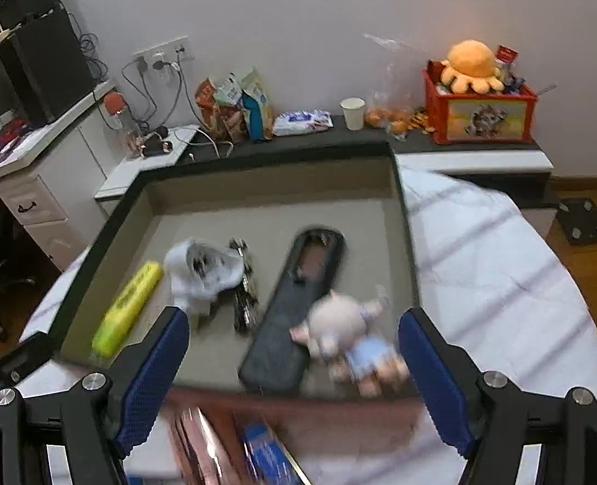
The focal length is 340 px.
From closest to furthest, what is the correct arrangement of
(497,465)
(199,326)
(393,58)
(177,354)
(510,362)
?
(497,465) → (177,354) → (510,362) → (199,326) → (393,58)

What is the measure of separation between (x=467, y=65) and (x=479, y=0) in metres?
0.274

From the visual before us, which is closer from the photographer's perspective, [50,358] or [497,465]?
[497,465]

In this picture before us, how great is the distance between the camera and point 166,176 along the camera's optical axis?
359 millimetres

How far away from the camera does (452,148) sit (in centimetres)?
88.4

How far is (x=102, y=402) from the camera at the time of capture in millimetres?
67

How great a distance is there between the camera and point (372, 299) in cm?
25.5

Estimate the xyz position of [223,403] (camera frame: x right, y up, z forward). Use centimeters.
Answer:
(-4.5, -9.8, 18.7)

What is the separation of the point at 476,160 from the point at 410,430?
0.847m

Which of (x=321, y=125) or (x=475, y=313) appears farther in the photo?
(x=321, y=125)

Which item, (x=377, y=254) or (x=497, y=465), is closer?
(x=497, y=465)

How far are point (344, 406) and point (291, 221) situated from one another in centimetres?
20.0

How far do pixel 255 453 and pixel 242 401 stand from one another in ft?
0.135

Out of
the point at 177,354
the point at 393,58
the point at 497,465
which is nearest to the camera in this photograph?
the point at 497,465

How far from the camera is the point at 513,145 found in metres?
0.849

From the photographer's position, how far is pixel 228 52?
1.000 metres

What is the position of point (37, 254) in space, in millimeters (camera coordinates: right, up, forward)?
(-1541, -94, 1576)

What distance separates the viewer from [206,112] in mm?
1071

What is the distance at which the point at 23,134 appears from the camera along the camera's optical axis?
904 mm

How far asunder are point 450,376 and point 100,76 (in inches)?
57.09

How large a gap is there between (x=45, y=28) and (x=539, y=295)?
1389 mm

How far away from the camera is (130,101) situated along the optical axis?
1144 millimetres

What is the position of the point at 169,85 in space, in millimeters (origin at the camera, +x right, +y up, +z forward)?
(-472, 574, 1088)
